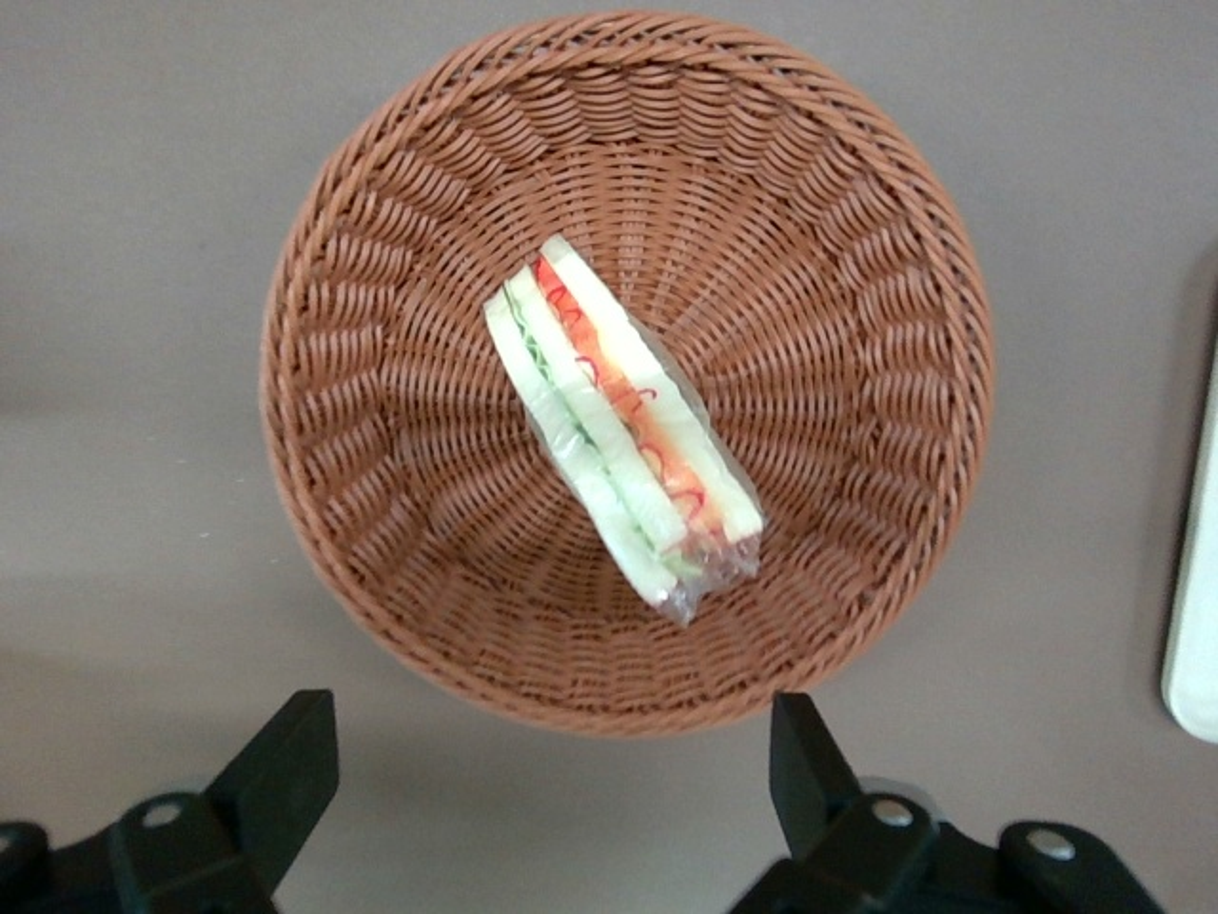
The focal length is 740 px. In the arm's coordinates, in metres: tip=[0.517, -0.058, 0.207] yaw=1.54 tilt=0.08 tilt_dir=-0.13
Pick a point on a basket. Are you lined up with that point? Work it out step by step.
Basket: pixel (758, 214)
Where the gripper would land: (589, 475)
Error right in the image ≈ 0.075 m
Error up in the image ≈ 0.117 m
Image right, in the arm's axes = (cos(yaw), sin(yaw)) = (cos(1.54), sin(1.54)) = (0.031, 1.000)
Image up, in the arm's axes = (-sin(yaw), cos(yaw)) = (-1.000, 0.031)
Move = error right * image right + error up * image up = 0.075 * (0.031, 1.000) + 0.117 * (-1.000, 0.031) = (-0.115, 0.079) m
New position = tip + move = (0.517, -0.058) + (-0.115, 0.079) = (0.402, 0.021) m
Length of the move = sqrt((-0.115)^2 + 0.079^2) = 0.140 m
Lined up (within 0.02 m)? 0.140 >= 0.02, so no
